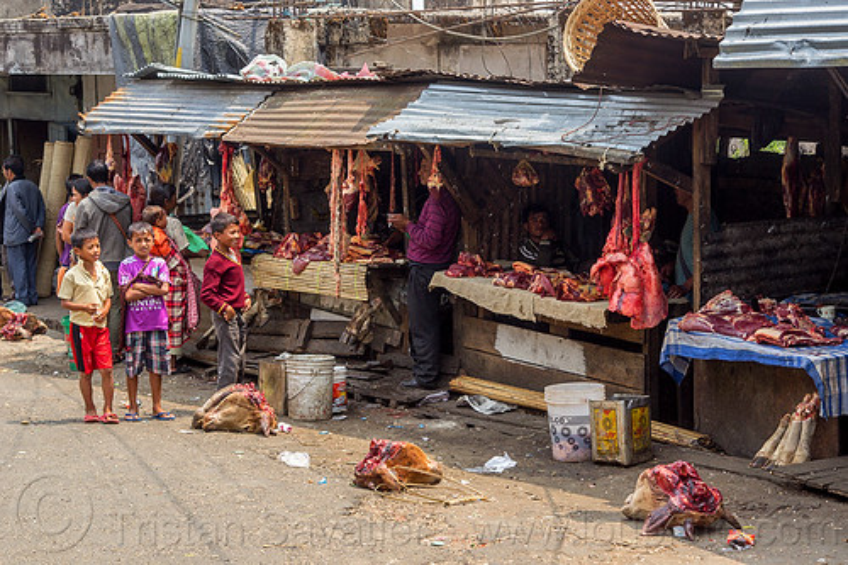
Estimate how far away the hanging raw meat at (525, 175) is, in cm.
1127.3
